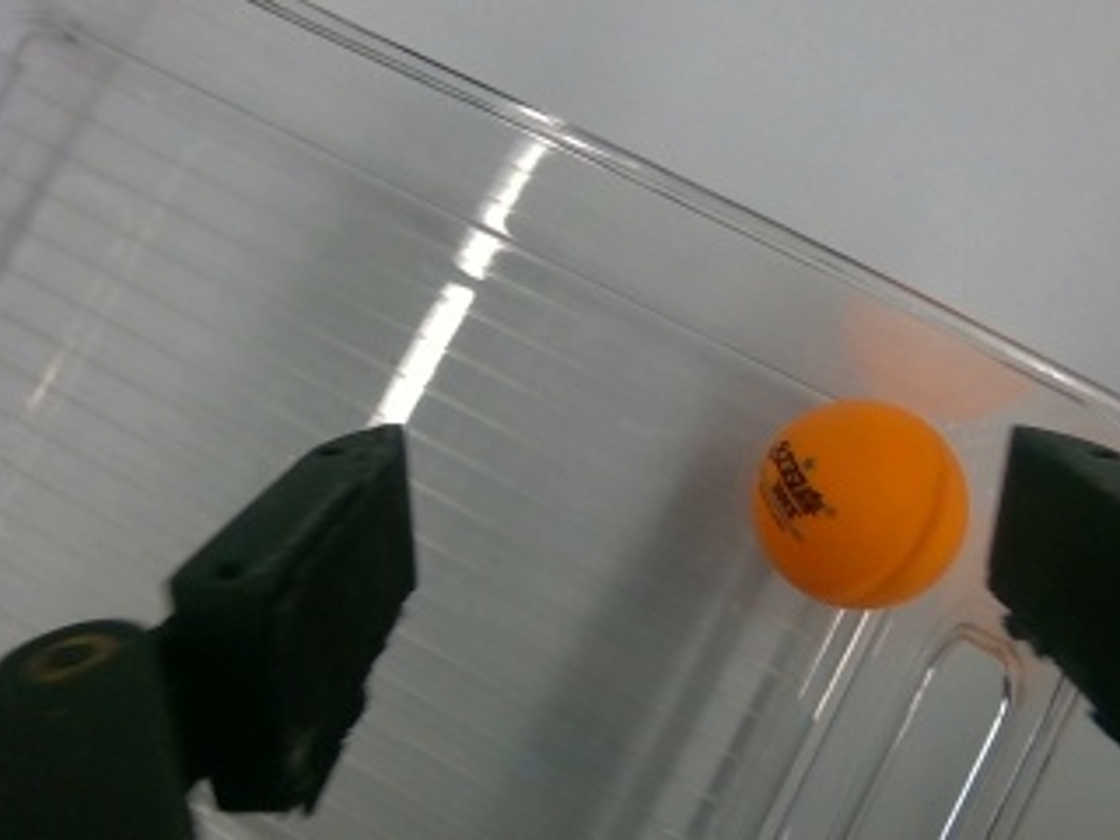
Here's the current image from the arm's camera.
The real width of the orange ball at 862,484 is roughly 4 cm.
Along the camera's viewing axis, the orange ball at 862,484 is 13 cm out.
